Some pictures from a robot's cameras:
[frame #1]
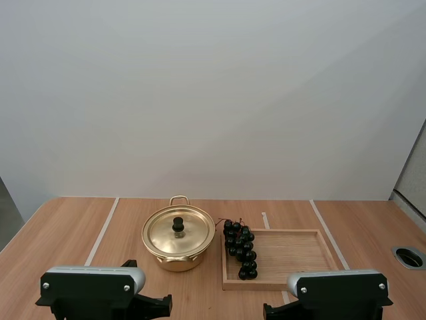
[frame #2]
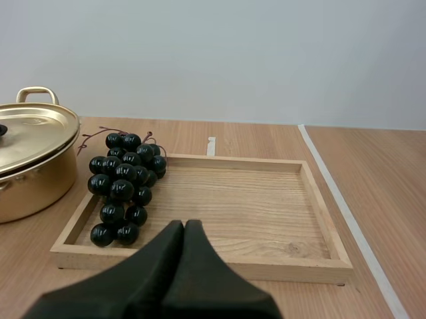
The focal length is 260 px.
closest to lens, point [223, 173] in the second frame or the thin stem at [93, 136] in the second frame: point [223, 173] in the second frame
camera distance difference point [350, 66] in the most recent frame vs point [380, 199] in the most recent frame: 3.7in
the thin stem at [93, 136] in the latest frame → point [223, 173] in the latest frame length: 9.3in
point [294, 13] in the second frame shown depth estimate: 14.7in
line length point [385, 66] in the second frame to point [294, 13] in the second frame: 6.9in
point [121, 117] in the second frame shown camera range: 19.0in
